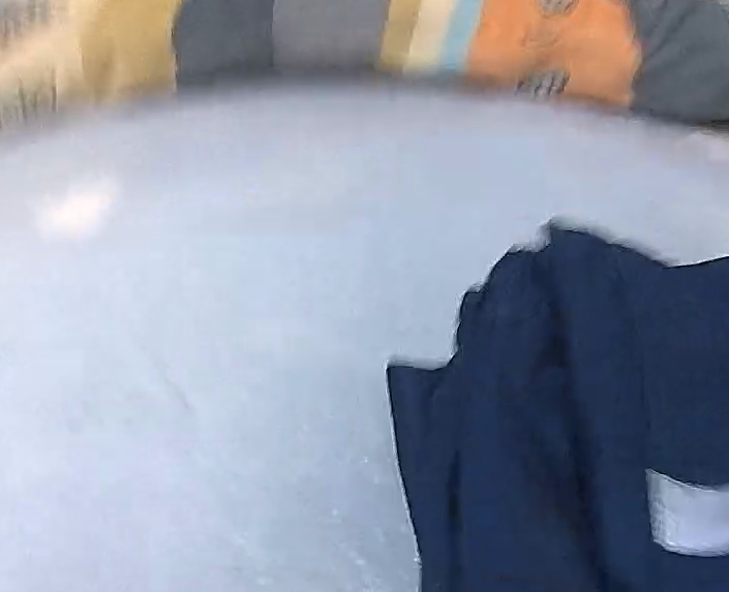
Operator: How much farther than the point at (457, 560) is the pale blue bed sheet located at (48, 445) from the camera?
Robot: 10.0 cm
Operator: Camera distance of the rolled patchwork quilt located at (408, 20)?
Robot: 60.9 cm
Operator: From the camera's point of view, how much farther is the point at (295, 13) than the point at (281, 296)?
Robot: 25.7 cm
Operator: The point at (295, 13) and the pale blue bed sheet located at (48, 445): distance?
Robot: 49.2 cm
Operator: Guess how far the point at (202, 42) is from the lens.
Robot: 62.8 cm
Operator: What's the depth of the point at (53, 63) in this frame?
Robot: 63.1 cm
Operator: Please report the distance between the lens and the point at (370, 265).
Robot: 37.7 cm
